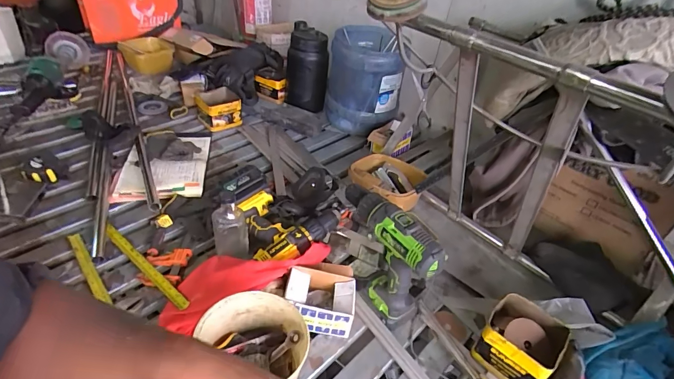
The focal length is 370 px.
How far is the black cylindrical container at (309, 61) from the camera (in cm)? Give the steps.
Endpoints: (306, 22), (298, 107)
True span ≈ 29.4 cm
Apparent span = √((306 - 298)² + (107 - 22)²) = 85 px
Depth = focal length · true span / apparent span = 370 · 29.4 / 85 = 128.0 cm
